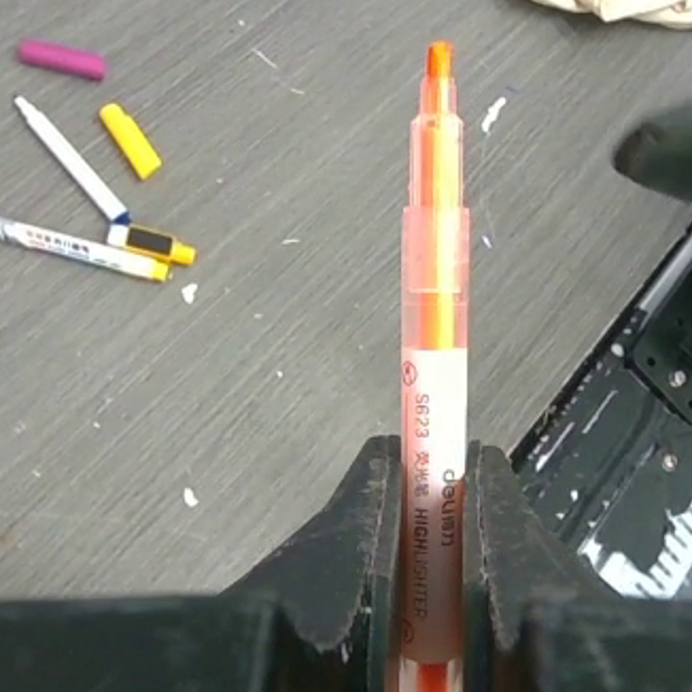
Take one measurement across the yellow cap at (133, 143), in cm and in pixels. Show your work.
Real size ≈ 4.2 cm
Opposite edges: (107, 104), (152, 171)
Apparent size = √((152 - 107)² + (171 - 104)²) = 81 px
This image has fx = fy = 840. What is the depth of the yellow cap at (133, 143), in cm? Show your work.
Depth = focal length × real size / apparent size = 840 × 4.2 / 81 = 43.6 cm
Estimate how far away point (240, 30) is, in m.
0.49
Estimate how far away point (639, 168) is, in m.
0.16
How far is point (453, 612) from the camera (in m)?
0.12
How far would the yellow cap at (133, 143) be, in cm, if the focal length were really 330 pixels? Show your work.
Depth = focal length × real size / apparent size = 330 × 4.2 / 81 = 17.1 cm
